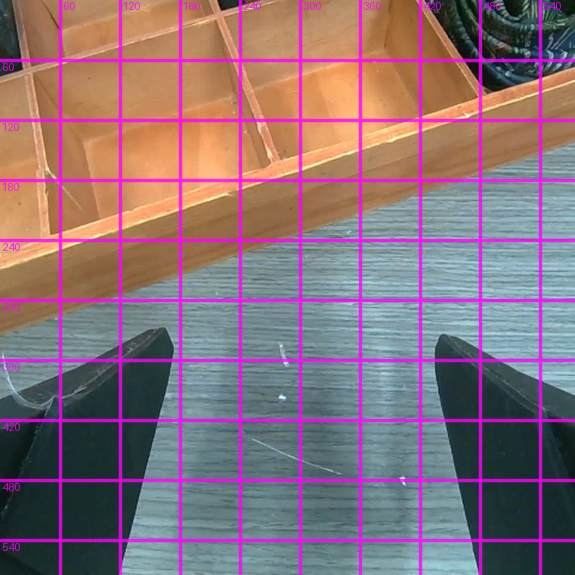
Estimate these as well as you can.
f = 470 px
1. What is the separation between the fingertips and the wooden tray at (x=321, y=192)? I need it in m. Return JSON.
{"answer_m": 0.069}
